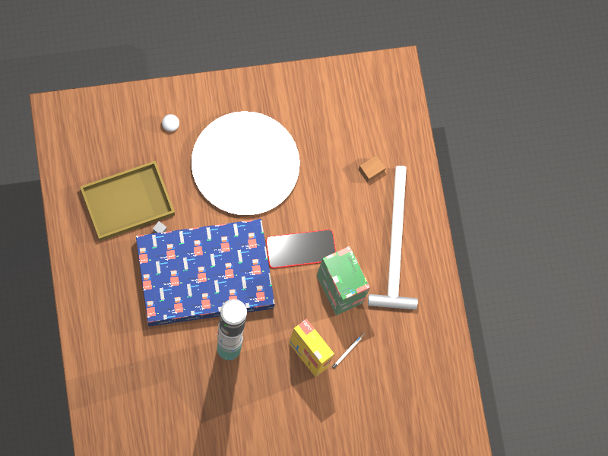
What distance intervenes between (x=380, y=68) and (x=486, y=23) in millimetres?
954

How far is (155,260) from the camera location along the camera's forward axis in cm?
378.0

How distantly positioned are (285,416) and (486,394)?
0.977 m

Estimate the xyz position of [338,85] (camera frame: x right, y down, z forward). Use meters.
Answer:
(0.081, -0.333, 3.968)

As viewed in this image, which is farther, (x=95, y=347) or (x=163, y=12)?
(x=163, y=12)

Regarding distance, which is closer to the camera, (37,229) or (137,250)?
(137,250)

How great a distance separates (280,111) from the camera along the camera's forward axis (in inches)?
155.20

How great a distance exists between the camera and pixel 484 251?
4680 millimetres

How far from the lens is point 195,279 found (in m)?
3.775

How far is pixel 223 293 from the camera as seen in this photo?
377.1cm

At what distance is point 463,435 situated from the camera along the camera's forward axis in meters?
3.780

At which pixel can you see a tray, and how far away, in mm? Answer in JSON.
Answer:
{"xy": [127, 201], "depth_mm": 3859}

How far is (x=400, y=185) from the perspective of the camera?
12.763ft

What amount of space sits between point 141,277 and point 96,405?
0.979 ft

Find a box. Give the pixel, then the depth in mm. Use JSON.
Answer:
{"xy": [204, 271], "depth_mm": 3781}

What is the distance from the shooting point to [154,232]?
3844 millimetres

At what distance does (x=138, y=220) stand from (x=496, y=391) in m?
1.245

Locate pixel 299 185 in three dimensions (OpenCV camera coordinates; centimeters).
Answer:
(-1.0, -9.7, 390.0)
